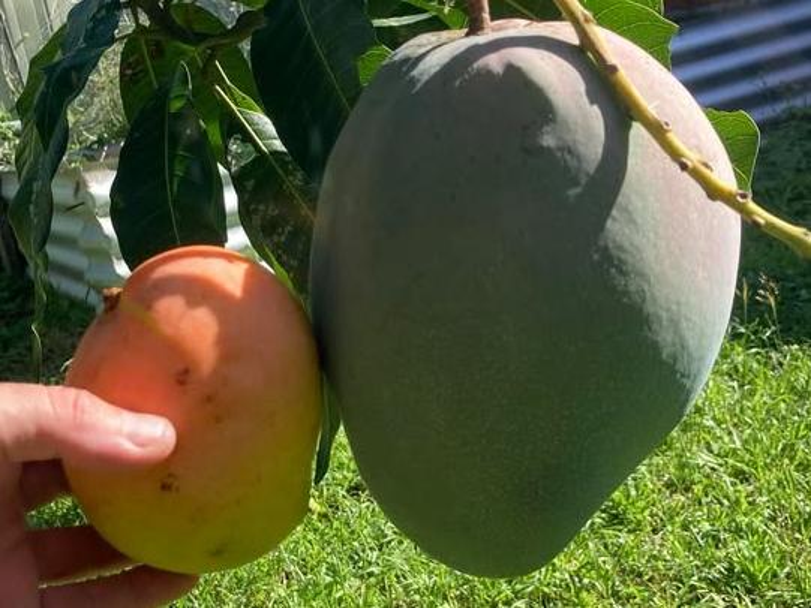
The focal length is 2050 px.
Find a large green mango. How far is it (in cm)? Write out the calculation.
Pixel: (513, 288)
Opposite edges: (490, 575), (540, 27)
Span in pixels = √((540 − 490)² + (575 − 27)²) = 550 px
Physical span ≈ 17.0 cm
Distance = focal length × physical span ÷ span in pixels = 2050 × 17.0 ÷ 550 = 63.4 cm
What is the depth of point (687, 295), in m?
0.65
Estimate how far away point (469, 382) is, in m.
0.62
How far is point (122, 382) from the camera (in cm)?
65.4
